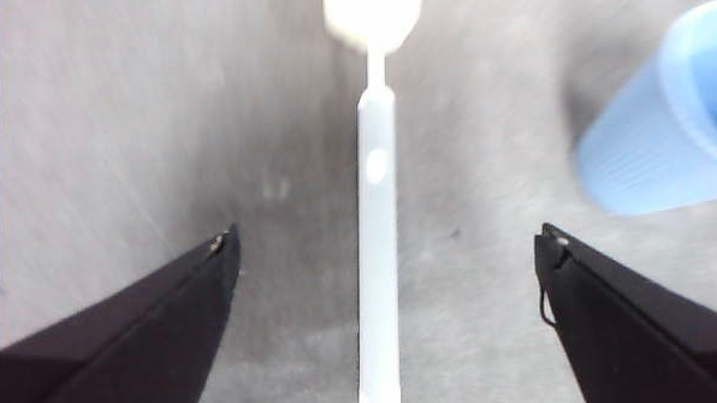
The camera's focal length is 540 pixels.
**Question:** Straight-line distance from the fingertips of the gripper to the standing cup: at most 8 cm? Return JSON.
**Answer:** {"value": false}

**Question:** Considering the location of the cup brush near (377, 206), what displacement along the camera's left/right, up/down and forward/back would the standing cup near (687, 117) need to reach it? Answer in centimetres. No need to be exact. Count left and up and forward as positive. Return JSON.
**Answer:** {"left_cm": 12, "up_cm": -5, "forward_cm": 7}

